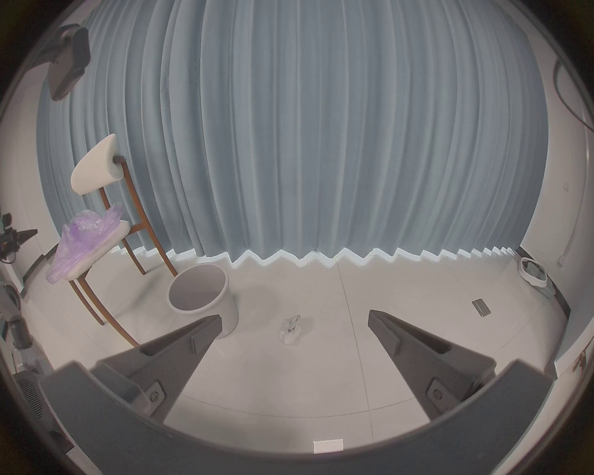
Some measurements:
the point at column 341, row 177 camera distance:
66.5 cm
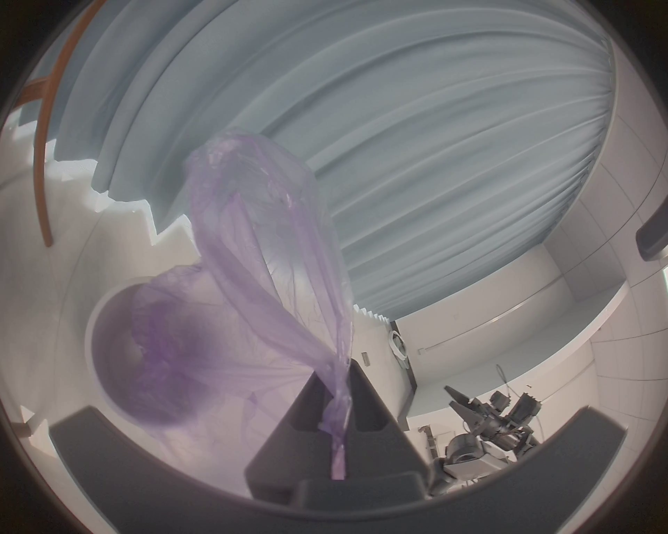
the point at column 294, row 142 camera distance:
39.8 cm
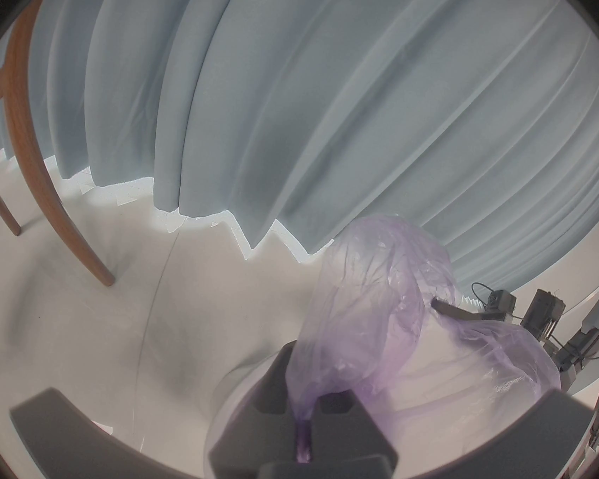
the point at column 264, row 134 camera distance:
33.1 cm
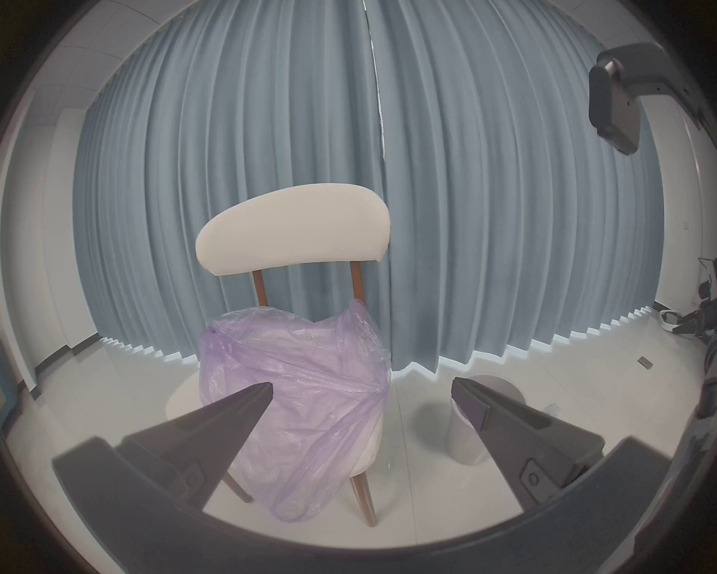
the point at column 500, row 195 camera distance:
67.1 cm
